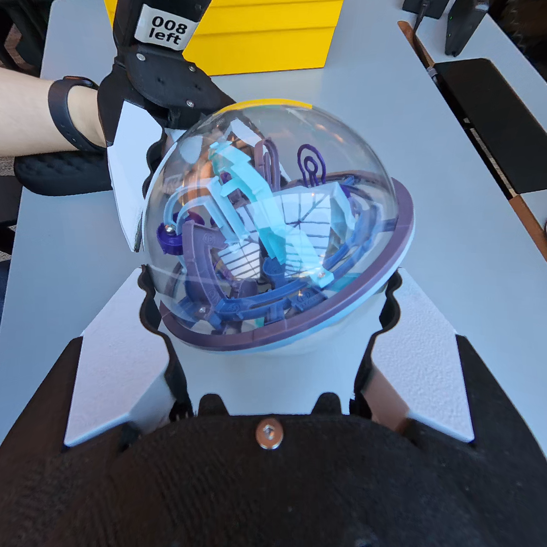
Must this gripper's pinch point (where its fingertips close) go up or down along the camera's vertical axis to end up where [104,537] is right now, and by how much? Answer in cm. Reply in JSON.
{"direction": "down", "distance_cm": 5.6}

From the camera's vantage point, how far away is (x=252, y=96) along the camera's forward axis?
0.336m

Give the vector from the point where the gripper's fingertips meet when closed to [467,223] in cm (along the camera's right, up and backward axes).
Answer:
(23.5, 4.7, -12.3)

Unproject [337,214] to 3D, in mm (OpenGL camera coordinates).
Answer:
(29, 27, -105)

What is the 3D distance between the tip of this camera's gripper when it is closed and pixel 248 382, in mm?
132

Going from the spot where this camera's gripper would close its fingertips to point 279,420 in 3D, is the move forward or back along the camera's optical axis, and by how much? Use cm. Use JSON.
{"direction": "back", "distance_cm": 10.0}

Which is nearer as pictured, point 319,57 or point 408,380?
point 408,380

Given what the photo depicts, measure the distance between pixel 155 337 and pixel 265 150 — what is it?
0.095 metres

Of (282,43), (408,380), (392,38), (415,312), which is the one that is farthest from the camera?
(392,38)

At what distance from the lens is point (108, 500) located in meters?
0.041

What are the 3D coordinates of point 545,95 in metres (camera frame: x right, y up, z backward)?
(0.419, 0.274, -0.353)

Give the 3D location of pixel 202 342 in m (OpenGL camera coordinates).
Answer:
(-0.033, -0.032, -0.108)

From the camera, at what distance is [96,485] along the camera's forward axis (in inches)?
1.70

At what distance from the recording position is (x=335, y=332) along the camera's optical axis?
132 millimetres

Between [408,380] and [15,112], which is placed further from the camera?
[15,112]

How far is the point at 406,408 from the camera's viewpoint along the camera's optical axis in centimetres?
5.8

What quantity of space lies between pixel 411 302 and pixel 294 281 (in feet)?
0.157

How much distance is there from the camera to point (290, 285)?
10.1cm

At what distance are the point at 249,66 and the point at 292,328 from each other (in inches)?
16.31

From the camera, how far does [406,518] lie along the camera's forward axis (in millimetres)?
39

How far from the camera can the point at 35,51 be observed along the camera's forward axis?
75.6cm

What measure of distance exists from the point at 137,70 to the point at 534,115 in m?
0.519

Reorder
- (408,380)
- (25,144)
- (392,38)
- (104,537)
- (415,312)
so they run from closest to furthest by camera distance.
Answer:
(104,537)
(408,380)
(415,312)
(25,144)
(392,38)

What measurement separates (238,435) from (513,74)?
61.5cm

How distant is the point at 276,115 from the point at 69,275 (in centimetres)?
26.4

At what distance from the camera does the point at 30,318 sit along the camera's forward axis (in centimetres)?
22.7
